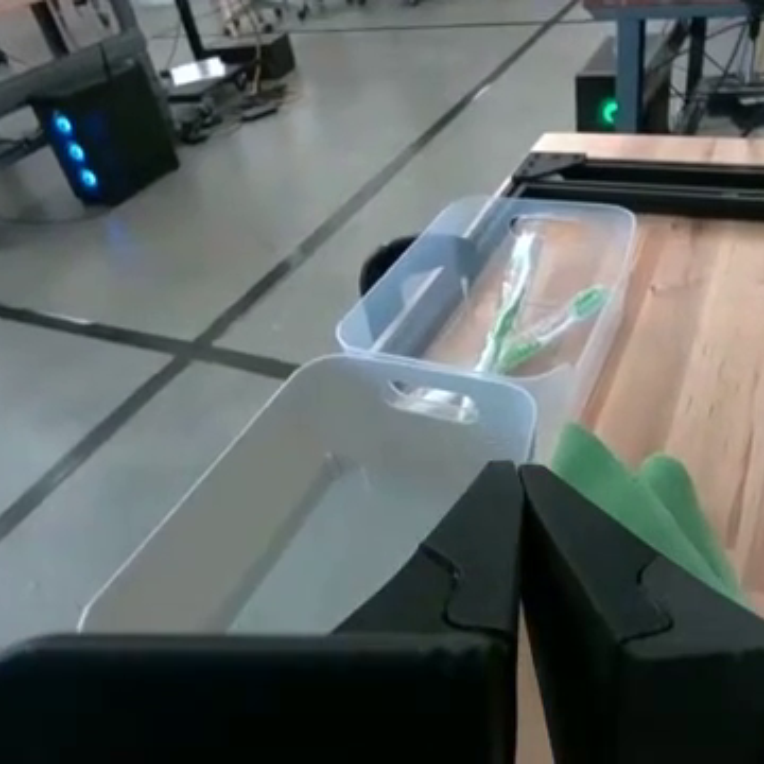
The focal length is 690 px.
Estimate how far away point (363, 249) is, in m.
2.58
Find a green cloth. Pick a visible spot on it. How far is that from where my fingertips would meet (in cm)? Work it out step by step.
Where the fingertips would meet: pixel (517, 507), depth ~ 11.0 cm
Green cloth: pixel (650, 501), depth ~ 34.8 cm
Ahead = object depth - fingertip depth = 34.8 - 11.0 = 23.8 cm
Right of the fingertips ~ 8.9 cm
Down from the fingertips ~ 3.9 cm
Straight-line distance = sqrt(ahead**2 + right**2 + down**2) = sqrt(23.8**2 + 8.9**2 + 3.9**2) = 25.7 cm
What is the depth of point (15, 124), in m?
3.50
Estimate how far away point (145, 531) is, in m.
1.60
